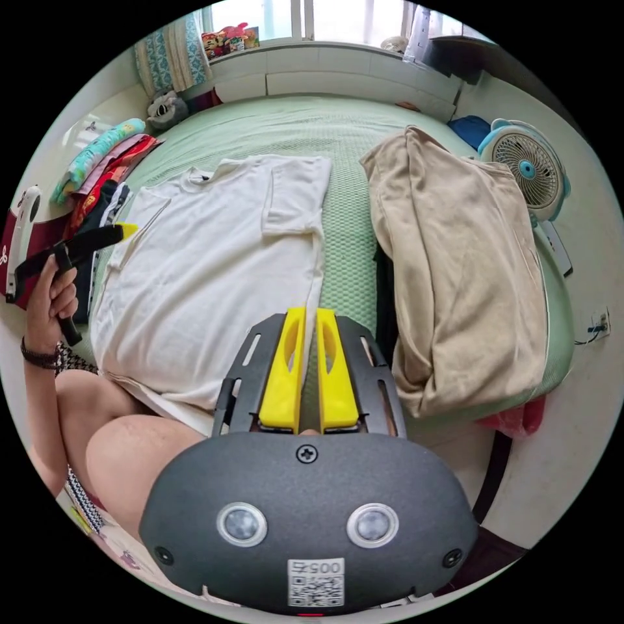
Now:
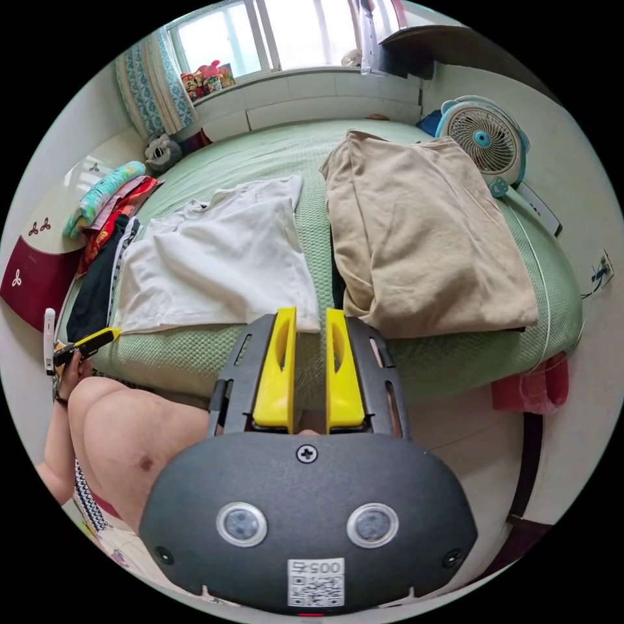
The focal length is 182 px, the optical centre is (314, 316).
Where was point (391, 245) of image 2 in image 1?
[457, 313]
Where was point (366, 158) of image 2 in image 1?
[428, 169]
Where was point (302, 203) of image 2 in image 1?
[331, 196]
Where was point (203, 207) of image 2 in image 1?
[204, 178]
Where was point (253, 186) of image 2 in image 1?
[269, 161]
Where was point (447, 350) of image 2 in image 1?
hidden
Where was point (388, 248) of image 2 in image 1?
[454, 317]
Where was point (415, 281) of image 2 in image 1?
[471, 364]
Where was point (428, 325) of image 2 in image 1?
[465, 403]
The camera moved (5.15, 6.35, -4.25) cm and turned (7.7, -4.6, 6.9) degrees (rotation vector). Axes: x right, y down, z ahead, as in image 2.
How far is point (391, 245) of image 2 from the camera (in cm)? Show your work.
Match in image 1: (457, 313)
Lens distortion: too large to triangulate
Depth by eye ≈ 15.1 cm
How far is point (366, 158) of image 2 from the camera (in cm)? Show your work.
Match in image 1: (428, 169)
Lens distortion: too large to triangulate
Depth by eye ≈ 20.8 cm
